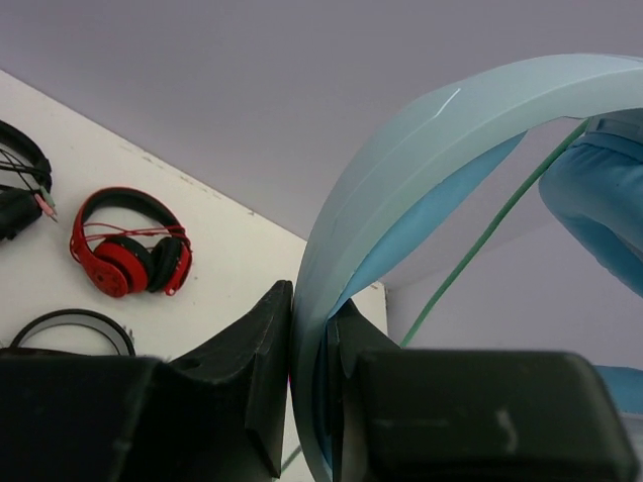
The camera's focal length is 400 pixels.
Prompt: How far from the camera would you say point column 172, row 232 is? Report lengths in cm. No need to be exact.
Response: ~64cm.

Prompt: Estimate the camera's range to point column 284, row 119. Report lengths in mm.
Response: ~679mm.

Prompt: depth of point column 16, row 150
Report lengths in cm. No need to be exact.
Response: ~55cm.

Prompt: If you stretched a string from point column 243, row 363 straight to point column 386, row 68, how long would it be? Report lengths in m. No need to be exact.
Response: ~0.62m.

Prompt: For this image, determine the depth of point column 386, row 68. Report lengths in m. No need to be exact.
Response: ~0.60m.

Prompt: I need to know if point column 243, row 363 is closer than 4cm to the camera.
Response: No.

